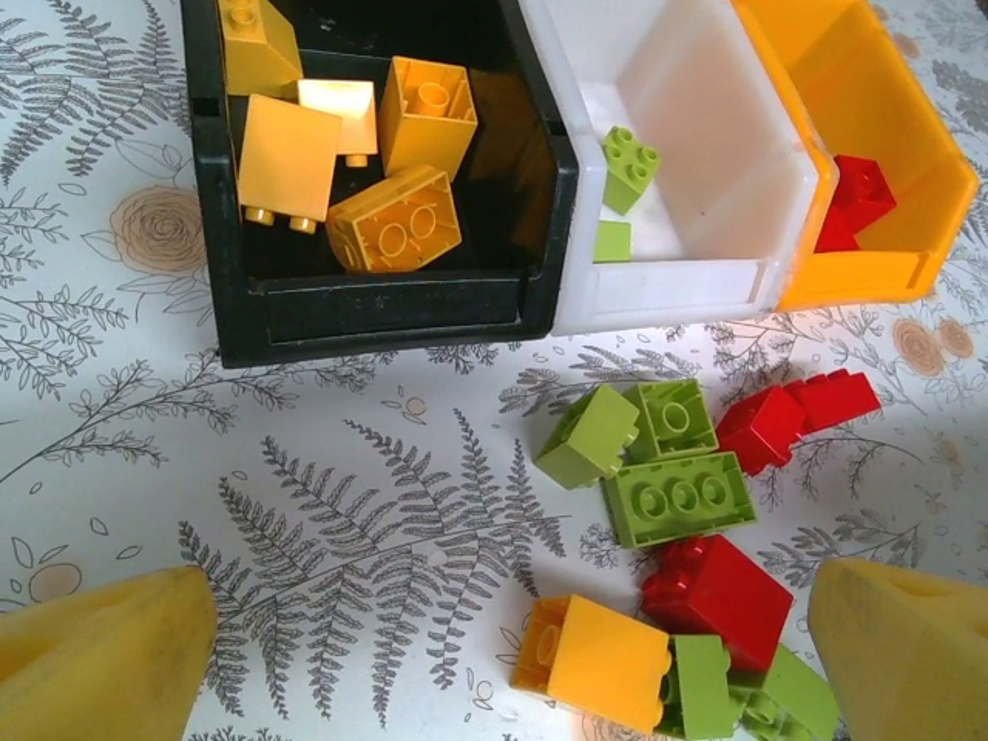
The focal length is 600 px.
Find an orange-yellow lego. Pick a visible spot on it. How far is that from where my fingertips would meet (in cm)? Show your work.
Where the fingertips would meet: pixel (510, 591), depth: about 9.4 cm
Orange-yellow lego: pixel (595, 664), depth: about 18.9 cm
Ahead = object depth - fingertip depth = 18.9 - 9.4 = 9.5 cm
Right of the fingertips: about 2.9 cm
Down from the fingertips: about 5.9 cm
Total distance = sqrt(ahead^2 + right^2 + down^2) = sqrt(9.5^2 + 2.9^2 + 5.9^2) = 11.6 cm
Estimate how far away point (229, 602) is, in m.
0.189
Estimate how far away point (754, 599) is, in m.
0.219
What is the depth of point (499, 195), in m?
0.245
